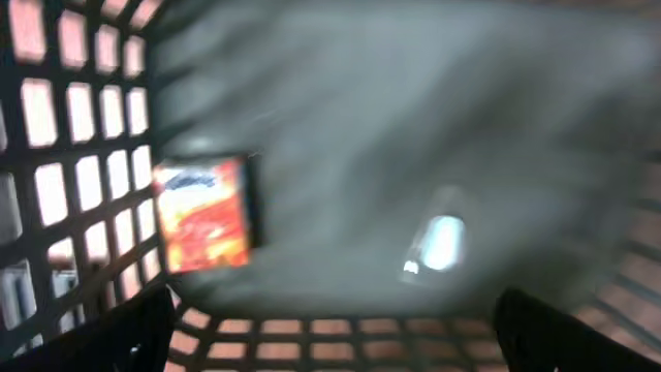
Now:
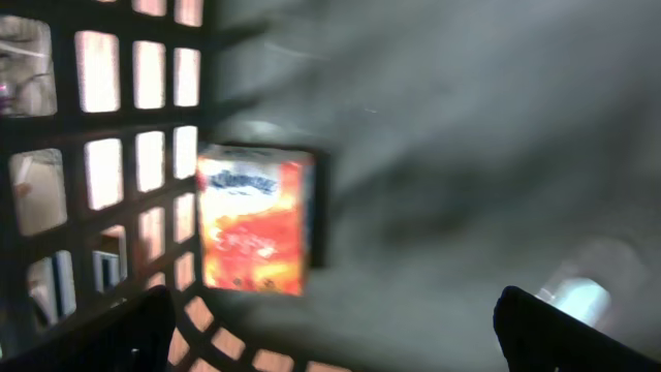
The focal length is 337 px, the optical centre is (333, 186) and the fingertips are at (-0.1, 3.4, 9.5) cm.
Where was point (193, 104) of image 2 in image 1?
[144, 130]
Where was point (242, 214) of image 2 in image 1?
[193, 207]
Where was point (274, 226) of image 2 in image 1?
[220, 212]
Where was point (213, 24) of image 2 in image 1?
[151, 71]
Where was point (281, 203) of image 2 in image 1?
[223, 193]
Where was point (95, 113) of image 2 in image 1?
[75, 143]
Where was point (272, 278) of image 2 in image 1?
[223, 254]
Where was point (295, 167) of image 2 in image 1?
[230, 165]
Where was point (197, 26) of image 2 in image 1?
[143, 71]
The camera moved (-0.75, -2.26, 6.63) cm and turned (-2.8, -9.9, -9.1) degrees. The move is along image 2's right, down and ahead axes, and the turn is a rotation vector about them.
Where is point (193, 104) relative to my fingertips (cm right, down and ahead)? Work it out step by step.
Match in image 1: (144, 130)
Lens distortion: small
Without the rotation = (144, 130) rotated by (2.8, 9.9, 9.1) degrees = (224, 95)
Parallax in x = 224 − 193 = 31 px
Pixels from centre = 224 − 333 = -109 px
Depth = (focal length × move right − pixels from centre × move ahead) ÷ parallax = (337 × (-0.75) − (-109) × 6.63) ÷ 31 = (-252.75 − (-722.67)) ÷ 31 = 469.92 ÷ 31 = 15.2 cm
Right of the camera = (x − centre x) × depth ÷ focal length = (193 − 333) × 15.2 ÷ 337 = -6.3 cm
Down from the camera = (y − centre y) × depth ÷ focal length = (104 − 186) × 15.2 ÷ 337 = -3.7 cm
Offset = (right, down, depth) − fingertips = (-6.3, -3.7, 15.2) − (-0.1, 3.4, 9.5) = (-6.2, -7.1, 5.7) cm
If I closed now, would that point be between the fingertips? no
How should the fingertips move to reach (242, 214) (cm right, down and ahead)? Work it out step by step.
Match in image 1: (193, 207)
Lens distortion: small
Without the rotation = (193, 207) rotated by (2.8, 9.9, 9.1) degrees = (257, 173)
Parallax in y = 173 − 214 = -41 px
Pixels from centre = 173 − 186 = -13 px
Depth = (focal length × move down − pixels from centre × move ahead) ÷ parallax = (337 × (-2.26) − (-13) × 6.63) ÷ (-41) = (-761.62 − (-86.19)) ÷ (-41) = -675.43 ÷ (-41) = 16.5 cm
Right of the camera = (x − centre x) × depth ÷ focal length = (242 − 333) × 16.5 ÷ 337 = -4.5 cm
Down from the camera = (y − centre y) × depth ÷ focal length = (214 − 186) × 16.5 ÷ 337 = 1.4 cm
Offset = (right, down, depth) − fingertips = (-4.5, 1.4, 16.5) − (-0.1, 3.4, 9.5) = (-4.4, -2.0, 7.0) cm
If I closed now, would that point be between the fingertips? no
